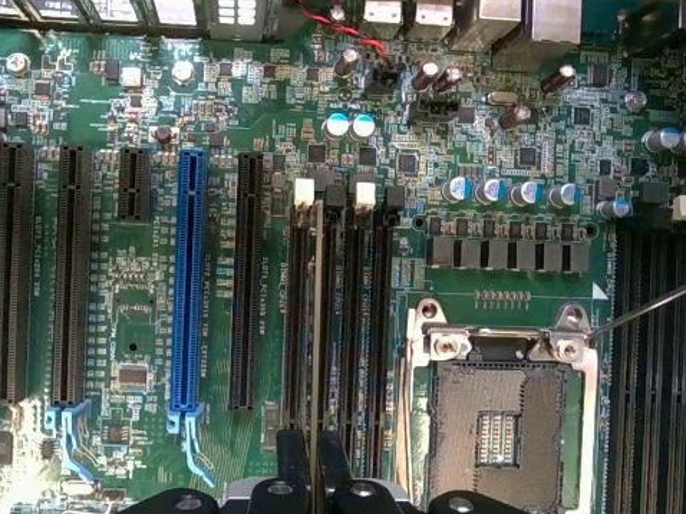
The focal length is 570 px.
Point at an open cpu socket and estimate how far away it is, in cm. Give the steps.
Position in the image: (505, 421)
Endpoints: (422, 416), (594, 417)
Span in pixels = sqrt((594 - 422)**2 + (417 - 416)**2) = 172 px
Real span ~ 6.7 cm
Distance = focal length * real span / span in pixels = 570 * 6.7 / 172 = 22.2 cm
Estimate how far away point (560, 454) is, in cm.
21.1
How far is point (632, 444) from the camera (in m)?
0.21
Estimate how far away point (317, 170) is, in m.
0.20
